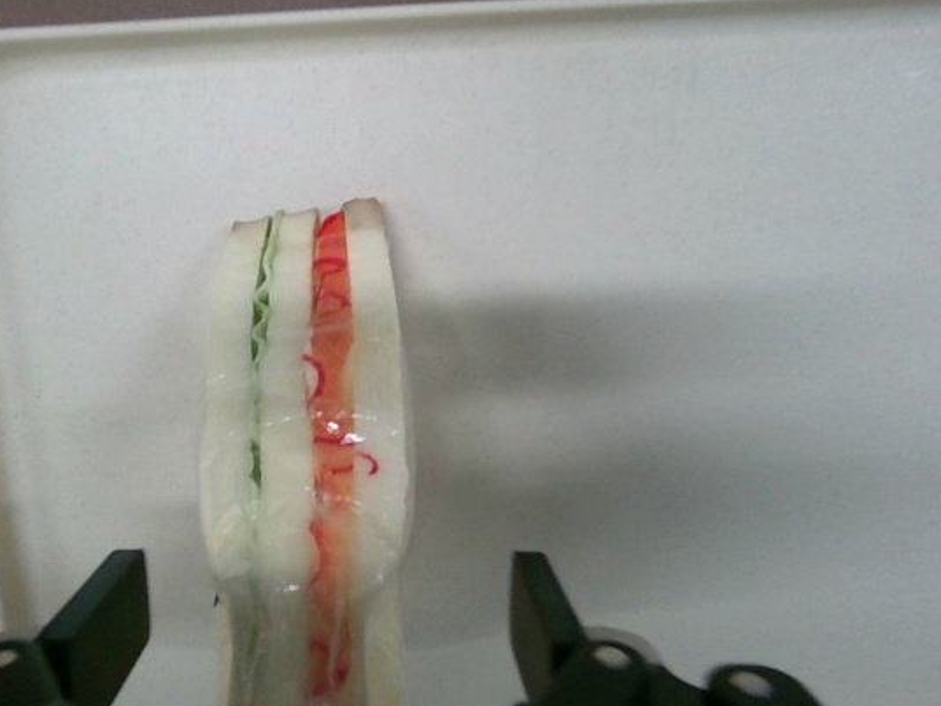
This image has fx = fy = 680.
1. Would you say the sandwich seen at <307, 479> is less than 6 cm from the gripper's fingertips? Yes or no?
yes
